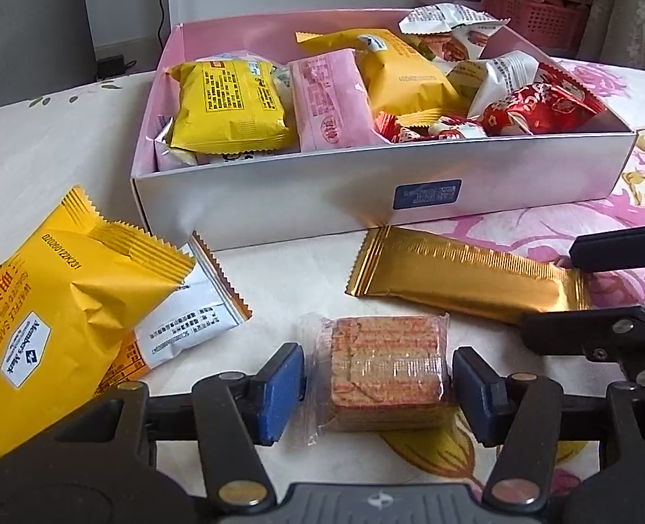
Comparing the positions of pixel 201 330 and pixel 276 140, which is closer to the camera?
pixel 201 330

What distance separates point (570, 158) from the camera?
205 millimetres

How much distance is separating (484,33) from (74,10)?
898 mm

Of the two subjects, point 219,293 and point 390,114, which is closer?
point 219,293

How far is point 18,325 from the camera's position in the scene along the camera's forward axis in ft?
0.412

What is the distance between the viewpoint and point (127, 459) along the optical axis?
67 mm

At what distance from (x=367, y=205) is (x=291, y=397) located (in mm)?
99

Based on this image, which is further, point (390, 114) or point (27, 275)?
point (390, 114)

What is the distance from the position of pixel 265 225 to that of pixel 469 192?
0.095 metres

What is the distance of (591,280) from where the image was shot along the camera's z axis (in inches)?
7.53

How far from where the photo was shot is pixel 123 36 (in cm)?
97.6

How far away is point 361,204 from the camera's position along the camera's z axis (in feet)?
0.660

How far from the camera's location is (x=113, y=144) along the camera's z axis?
0.863 feet

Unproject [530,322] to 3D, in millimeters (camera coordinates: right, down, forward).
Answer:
(79, 24, 165)

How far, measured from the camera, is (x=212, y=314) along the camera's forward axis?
0.171 metres

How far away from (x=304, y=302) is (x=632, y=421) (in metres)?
0.137

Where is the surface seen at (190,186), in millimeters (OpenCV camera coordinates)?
(-53, -29, 177)

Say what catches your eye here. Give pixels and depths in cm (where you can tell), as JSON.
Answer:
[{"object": "white sachet", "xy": [190, 317], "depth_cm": 16.8}, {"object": "yellow snack bag", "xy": [47, 317], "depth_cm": 12.6}, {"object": "box", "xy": [382, 194], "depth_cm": 19.9}, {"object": "clear-wrapped wafer biscuit", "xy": [385, 375]}]
